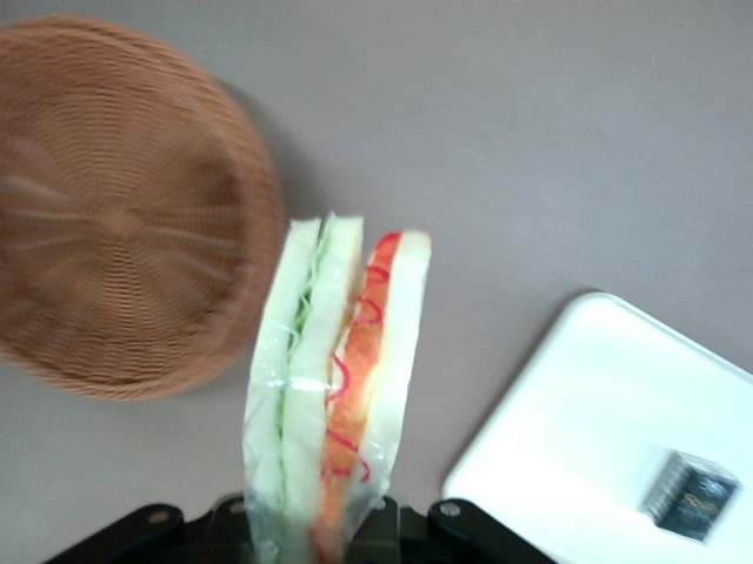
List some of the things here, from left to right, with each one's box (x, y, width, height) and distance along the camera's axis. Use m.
1. brown wicker basket: [0, 16, 286, 384], 0.386 m
2. white plastic tray: [444, 293, 309, 271], 0.443 m
3. small black box: [642, 452, 98, 88], 0.428 m

